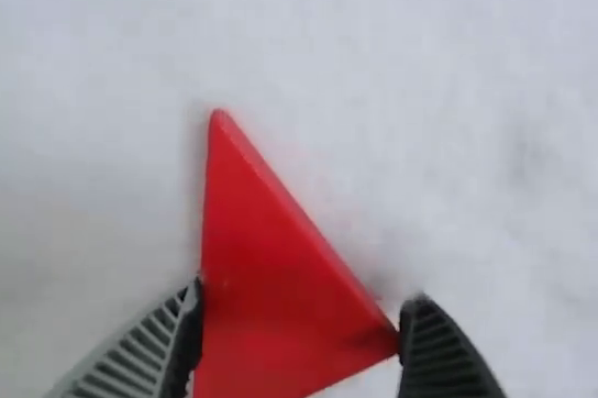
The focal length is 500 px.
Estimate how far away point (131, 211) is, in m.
0.115
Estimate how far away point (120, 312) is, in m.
0.127
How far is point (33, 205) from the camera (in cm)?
11.2
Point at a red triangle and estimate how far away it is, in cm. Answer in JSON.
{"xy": [294, 324], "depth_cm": 12.2}
